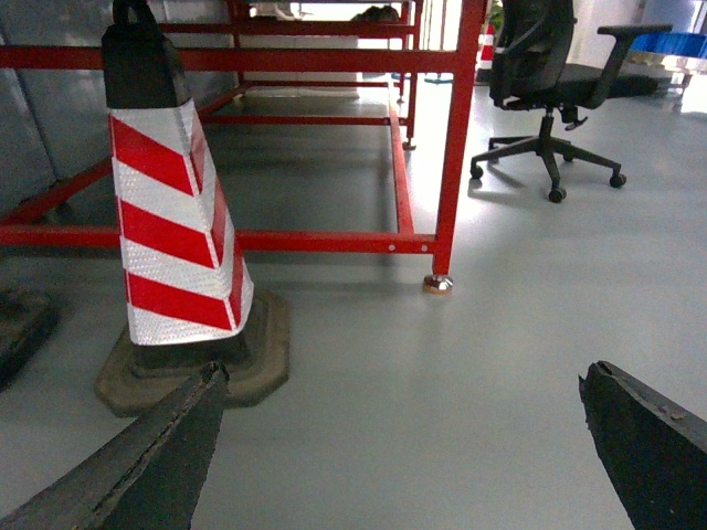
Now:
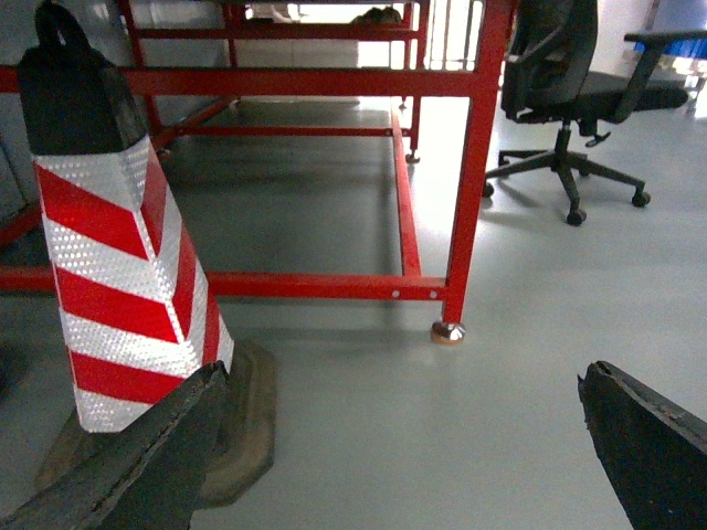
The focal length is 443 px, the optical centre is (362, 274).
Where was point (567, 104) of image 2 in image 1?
[547, 91]
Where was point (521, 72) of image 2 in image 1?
[507, 62]
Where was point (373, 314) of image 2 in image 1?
[372, 271]
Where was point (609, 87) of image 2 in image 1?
[585, 76]
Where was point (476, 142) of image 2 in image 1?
[459, 114]
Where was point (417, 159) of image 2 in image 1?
[413, 146]
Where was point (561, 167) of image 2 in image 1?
[544, 150]
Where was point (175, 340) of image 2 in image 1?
[212, 266]
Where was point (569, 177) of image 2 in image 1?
[551, 159]
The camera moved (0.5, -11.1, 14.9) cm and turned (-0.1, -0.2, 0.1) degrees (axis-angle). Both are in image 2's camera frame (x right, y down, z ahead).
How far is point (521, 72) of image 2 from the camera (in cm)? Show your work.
Match in image 1: (507, 62)
Lens distortion: small
With the camera's turn undone = (507, 62) rotated by (0.1, 0.2, -0.1) degrees = (508, 61)
Shift in x = 508 − 521 = -13 px
Pixels from centre = 508 − 362 = 146 px
Depth = (focal length × move right − pixels from centre × move ahead) / shift = (443 × 0.5 − 146 × 14.9) / (-13) = (221.5 − 2175.4) / (-13) = -1953.9 / (-13) = 150.3 cm
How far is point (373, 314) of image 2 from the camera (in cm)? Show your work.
Match in image 1: (372, 271)
Lens distortion: small
With the camera's turn undone = (372, 271) rotated by (0.1, 0.2, -0.1) degrees = (374, 270)
Shift in y = 270 − 314 = -44 px
Pixels from centre = 270 − 274 = -4 px
Depth = (focal length × move down − pixels from centre × move ahead) / shift = (443 × (-11.1) − (-4) × 14.9) / (-44) = (-4917.3 − (-59.6)) / (-44) = -4857.7 / (-44) = 110.4 cm
